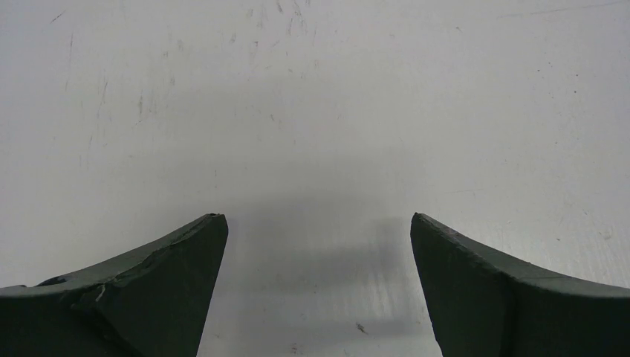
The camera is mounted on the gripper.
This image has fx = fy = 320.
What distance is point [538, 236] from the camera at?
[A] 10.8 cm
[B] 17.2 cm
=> B
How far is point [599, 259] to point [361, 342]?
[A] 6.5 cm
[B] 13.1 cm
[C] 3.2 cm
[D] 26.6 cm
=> B
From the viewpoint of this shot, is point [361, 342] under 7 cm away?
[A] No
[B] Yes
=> A
